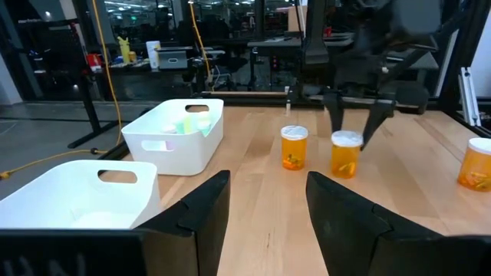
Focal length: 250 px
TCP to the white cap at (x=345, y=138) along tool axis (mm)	272
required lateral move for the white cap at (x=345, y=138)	right
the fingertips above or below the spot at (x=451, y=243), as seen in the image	above
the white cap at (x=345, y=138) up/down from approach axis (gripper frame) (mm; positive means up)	-75
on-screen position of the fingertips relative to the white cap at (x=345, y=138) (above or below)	below
